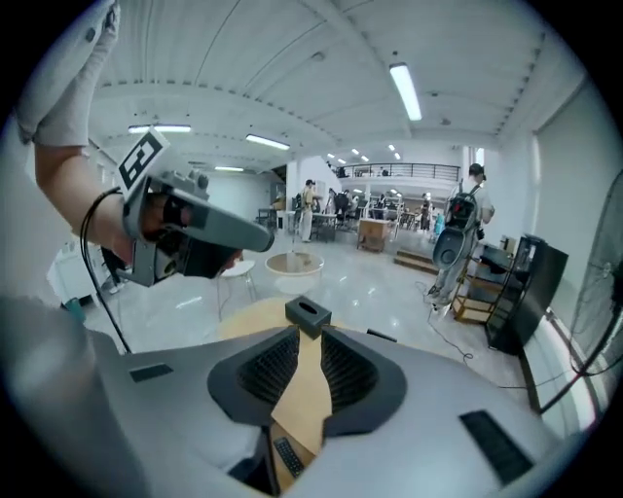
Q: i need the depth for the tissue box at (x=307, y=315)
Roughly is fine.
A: 25in
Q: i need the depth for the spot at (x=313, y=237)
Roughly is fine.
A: 185in
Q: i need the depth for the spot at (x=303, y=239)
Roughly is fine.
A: 169in
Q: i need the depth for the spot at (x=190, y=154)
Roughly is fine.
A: 135in
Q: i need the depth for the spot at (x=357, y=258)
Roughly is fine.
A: 120in
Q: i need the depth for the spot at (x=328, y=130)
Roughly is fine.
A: 118in
